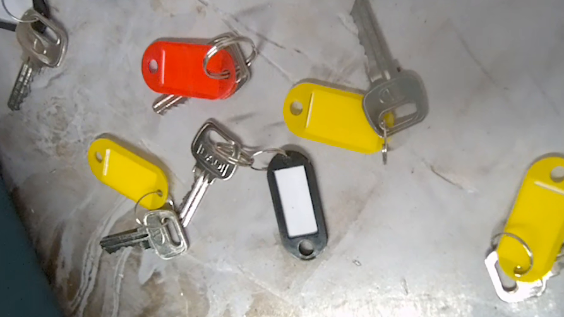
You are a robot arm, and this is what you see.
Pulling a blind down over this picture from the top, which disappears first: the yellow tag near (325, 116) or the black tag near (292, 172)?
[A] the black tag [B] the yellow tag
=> B
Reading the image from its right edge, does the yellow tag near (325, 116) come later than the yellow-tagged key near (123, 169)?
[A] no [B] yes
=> A
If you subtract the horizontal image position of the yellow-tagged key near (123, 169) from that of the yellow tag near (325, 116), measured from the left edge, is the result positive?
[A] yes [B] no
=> A
